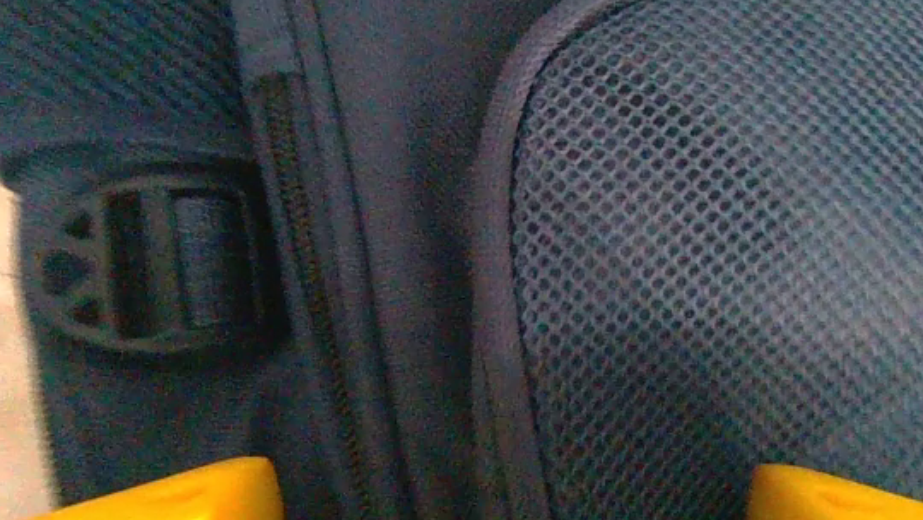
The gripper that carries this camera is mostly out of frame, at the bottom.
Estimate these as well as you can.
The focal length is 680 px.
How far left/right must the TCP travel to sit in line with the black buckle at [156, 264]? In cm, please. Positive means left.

5.9

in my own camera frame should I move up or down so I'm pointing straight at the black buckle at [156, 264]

up

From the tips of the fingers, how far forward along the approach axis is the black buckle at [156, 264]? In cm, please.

2.8

